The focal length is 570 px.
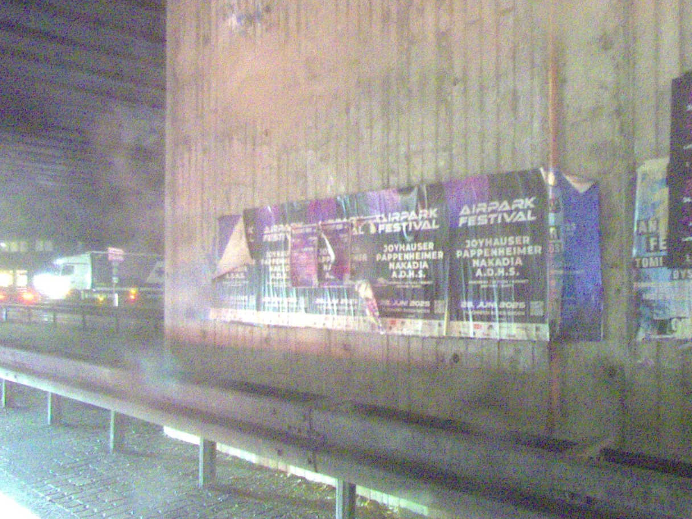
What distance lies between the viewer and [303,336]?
12.7ft

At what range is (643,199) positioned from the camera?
7.91 ft

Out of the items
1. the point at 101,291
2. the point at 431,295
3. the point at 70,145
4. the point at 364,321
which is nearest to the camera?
the point at 431,295

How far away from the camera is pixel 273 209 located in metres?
4.16

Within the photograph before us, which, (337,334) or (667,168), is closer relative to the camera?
(667,168)

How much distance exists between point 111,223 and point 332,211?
32.9 metres

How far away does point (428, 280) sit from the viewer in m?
3.19

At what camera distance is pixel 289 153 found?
13.4ft

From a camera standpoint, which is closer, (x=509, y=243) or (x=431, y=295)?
(x=509, y=243)

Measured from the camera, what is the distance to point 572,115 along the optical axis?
105 inches

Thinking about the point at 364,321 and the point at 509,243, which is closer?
the point at 509,243

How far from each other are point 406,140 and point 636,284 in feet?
4.99

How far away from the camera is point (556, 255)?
8.79ft

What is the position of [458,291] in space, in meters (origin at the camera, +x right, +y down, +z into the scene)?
(0.62, 0.17, 3.05)

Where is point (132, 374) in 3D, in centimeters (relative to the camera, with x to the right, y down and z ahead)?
(-322, 170, 891)

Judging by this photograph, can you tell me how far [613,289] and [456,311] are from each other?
33.4 inches

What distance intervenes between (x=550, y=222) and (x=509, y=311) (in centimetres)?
48

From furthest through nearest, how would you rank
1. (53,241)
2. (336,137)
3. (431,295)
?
(53,241) → (336,137) → (431,295)

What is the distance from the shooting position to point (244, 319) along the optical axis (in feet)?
14.3

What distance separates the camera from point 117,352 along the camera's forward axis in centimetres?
1212

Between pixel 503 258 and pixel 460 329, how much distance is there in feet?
1.46

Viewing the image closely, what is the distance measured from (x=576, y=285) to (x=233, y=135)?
9.65 ft

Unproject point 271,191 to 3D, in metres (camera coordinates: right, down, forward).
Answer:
(-0.53, -0.48, 4.21)
